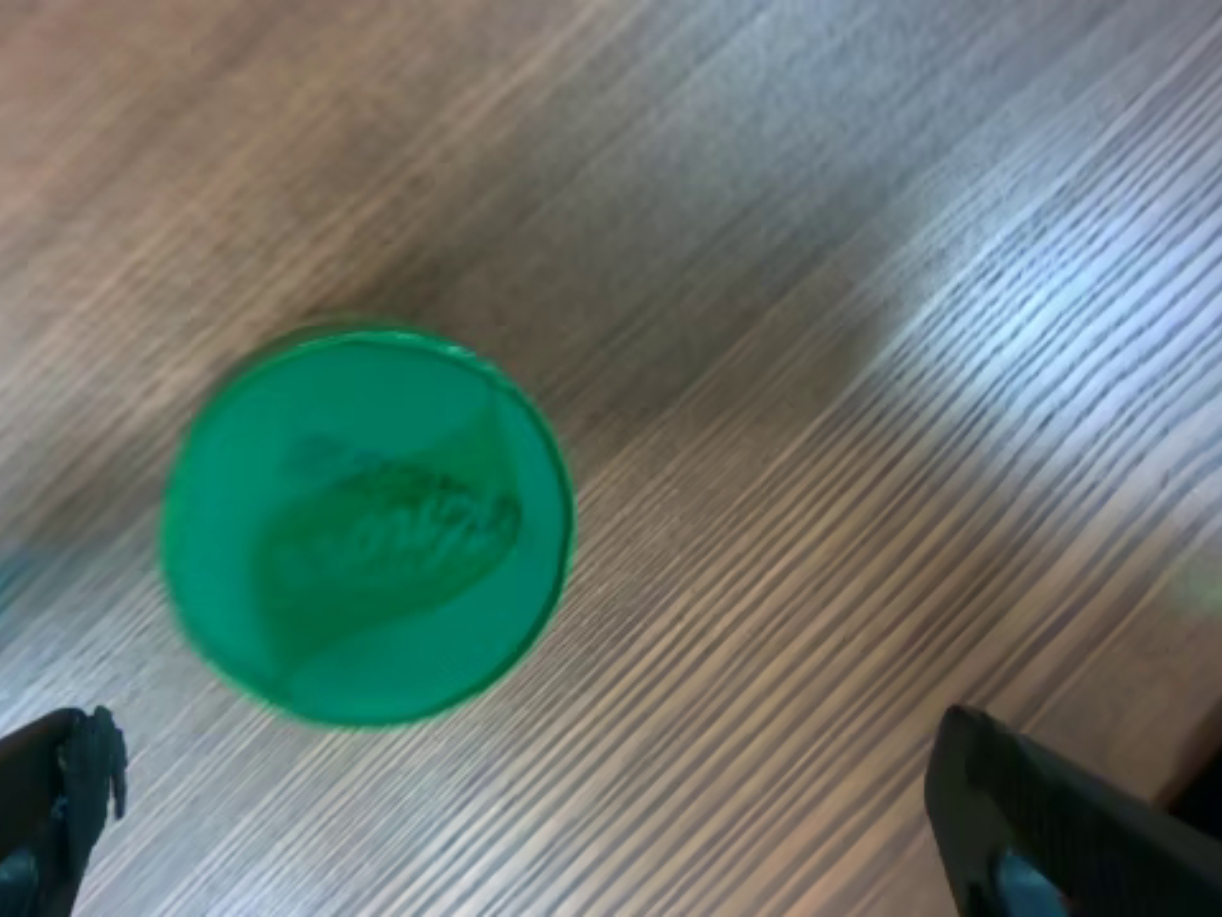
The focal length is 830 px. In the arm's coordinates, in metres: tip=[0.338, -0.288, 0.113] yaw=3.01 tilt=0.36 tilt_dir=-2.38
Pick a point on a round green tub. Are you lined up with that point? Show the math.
Round green tub: at (370, 520)
Going straight down, the gripper lands at: (449, 615)
Error right in the picture ≈ -0.012 m
Error up in the picture ≈ 0.017 m
Picture right, in the arm's axes = (cos(yaw), sin(yaw)) = (cos(3.01), sin(3.01)) = (-0.991, 0.131)
Picture up, in the arm's axes = (-sin(yaw), cos(yaw)) = (-0.131, -0.991)
Move = error right * picture right + error up * picture up = -0.012 * (-0.991, 0.131) + 0.017 * (-0.131, -0.991) = (0.010, -0.018) m
Target = tip + move = (0.338, -0.288) + (0.010, -0.018) = (0.348, -0.306) m
Distance to move = sqrt(0.010^2 + (-0.018)^2) = 0.021 m
Lined up (within 0.02 m)? 0.021 >= 0.02, so no
